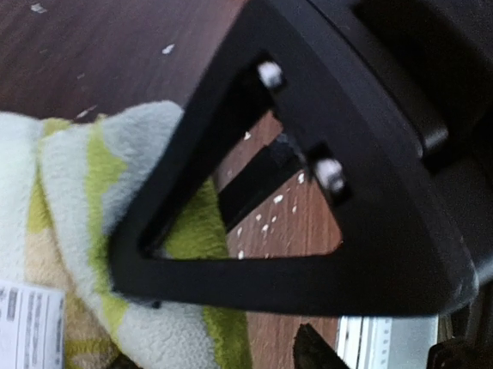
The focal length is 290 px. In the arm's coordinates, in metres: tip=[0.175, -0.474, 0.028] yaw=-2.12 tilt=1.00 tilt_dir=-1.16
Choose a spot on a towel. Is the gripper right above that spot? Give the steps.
Towel: pixel (47, 185)
Where the gripper would land: (193, 331)
Gap right in the picture ≈ -0.064 m
Gap up in the picture ≈ 0.047 m
Picture right, in the arm's axes = (cos(yaw), sin(yaw)) = (cos(-2.12), sin(-2.12)) = (-0.522, -0.853)
Picture up, in the arm's axes = (-sin(yaw), cos(yaw)) = (0.853, -0.522)
Move = gap right × picture right + gap up × picture up = -0.064 × (-0.522, -0.853) + 0.047 × (0.853, -0.522) = (0.073, 0.030) m
New position = tip + move = (0.175, -0.474) + (0.073, 0.030) = (0.248, -0.444) m
Length of the move = √(0.073² + 0.030²) = 0.079 m
Lined up (within 0.02 m)? 0.079 ≥ 0.02, so no
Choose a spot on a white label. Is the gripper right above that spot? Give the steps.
White label: pixel (3, 326)
Where the gripper would land: (193, 331)
Gap right in the picture ≈ -0.073 m
Gap up in the picture ≈ 0.001 m
Picture right, in the arm's axes = (cos(yaw), sin(yaw)) = (cos(-2.12), sin(-2.12)) = (-0.522, -0.853)
Picture up, in the arm's axes = (-sin(yaw), cos(yaw)) = (0.853, -0.522)
Move = gap right × picture right + gap up × picture up = -0.073 × (-0.522, -0.853) + 0.001 × (0.853, -0.522) = (0.039, 0.062) m
New position = tip + move = (0.175, -0.474) + (0.039, 0.062) = (0.214, -0.412) m
Length of the move = √(0.039² + 0.062²) = 0.073 m
Lined up (within 0.02 m)? 0.073 ≥ 0.02, so no
